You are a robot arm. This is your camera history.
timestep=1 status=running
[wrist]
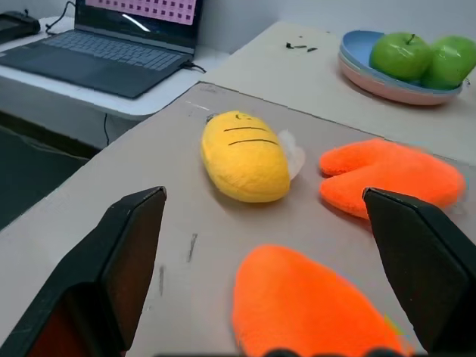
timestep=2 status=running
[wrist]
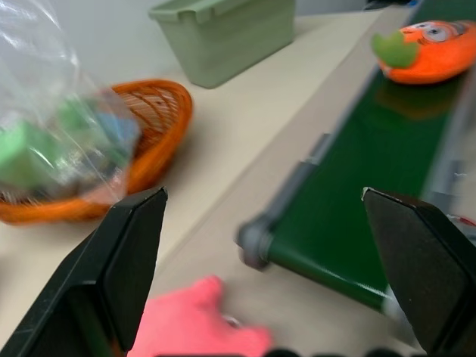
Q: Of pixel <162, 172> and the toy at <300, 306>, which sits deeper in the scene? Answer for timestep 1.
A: pixel <162, 172>
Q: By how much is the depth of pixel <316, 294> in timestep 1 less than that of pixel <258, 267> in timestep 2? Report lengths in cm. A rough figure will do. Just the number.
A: 5
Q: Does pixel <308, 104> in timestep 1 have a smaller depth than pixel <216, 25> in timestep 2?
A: Yep
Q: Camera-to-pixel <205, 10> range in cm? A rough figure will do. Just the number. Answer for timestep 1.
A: 71
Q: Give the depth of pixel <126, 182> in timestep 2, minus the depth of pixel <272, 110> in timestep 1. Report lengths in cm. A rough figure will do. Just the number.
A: -7
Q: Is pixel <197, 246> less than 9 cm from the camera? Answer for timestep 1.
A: Nope
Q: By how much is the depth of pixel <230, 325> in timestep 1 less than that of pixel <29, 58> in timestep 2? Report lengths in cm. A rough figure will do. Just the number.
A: 12
